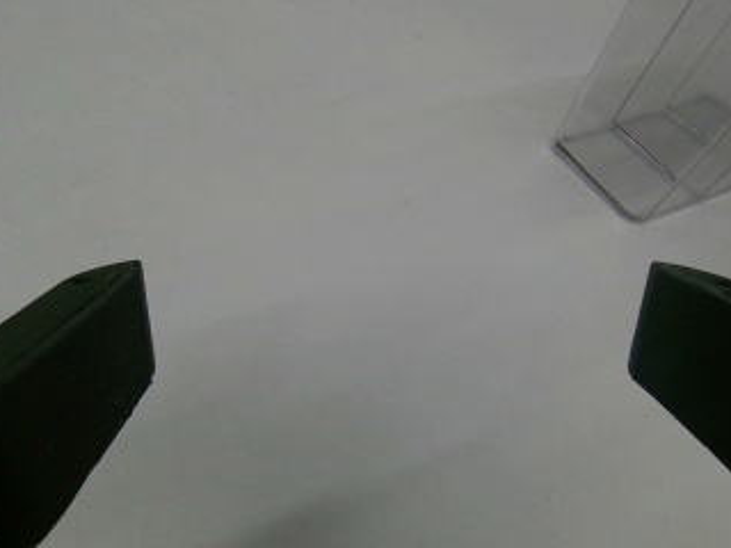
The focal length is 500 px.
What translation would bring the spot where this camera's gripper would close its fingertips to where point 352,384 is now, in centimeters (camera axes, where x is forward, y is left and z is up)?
(5.0, 1.2, -3.4)

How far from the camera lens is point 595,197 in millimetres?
230

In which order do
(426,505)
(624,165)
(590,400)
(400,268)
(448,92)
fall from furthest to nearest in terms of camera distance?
(448,92), (624,165), (400,268), (590,400), (426,505)

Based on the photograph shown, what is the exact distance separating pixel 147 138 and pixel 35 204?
0.054m

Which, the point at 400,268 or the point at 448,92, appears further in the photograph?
the point at 448,92

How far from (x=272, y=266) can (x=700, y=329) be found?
13.8cm

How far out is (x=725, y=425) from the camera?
0.256 feet

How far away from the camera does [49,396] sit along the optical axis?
0.201ft

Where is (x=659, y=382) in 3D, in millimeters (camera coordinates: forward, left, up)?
(91, -54, -20)

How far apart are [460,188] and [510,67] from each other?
0.112 meters

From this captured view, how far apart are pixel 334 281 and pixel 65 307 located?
0.392 ft

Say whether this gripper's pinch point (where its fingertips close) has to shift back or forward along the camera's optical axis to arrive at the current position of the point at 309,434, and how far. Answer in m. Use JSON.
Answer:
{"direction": "forward", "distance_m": 0.039}

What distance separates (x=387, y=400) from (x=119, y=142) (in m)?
0.162

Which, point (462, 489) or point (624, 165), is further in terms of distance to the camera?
point (624, 165)

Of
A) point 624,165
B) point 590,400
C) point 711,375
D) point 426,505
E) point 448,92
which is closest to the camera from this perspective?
point 711,375

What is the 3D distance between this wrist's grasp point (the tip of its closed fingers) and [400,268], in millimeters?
82

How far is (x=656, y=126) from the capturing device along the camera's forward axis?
0.733 ft

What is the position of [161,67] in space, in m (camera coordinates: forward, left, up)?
(0.252, 0.105, 0.106)

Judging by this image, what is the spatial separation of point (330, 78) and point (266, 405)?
0.180 meters

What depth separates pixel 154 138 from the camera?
0.721ft

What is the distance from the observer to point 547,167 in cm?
23.8

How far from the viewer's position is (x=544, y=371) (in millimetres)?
174

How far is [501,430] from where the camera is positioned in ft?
0.521

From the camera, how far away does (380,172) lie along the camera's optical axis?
0.224 m

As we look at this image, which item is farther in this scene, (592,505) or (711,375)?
(592,505)

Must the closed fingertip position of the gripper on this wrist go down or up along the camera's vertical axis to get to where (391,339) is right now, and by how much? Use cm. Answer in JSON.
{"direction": "down", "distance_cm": 2.1}

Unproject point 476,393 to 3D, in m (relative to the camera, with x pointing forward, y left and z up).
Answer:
(0.166, -0.037, -0.040)
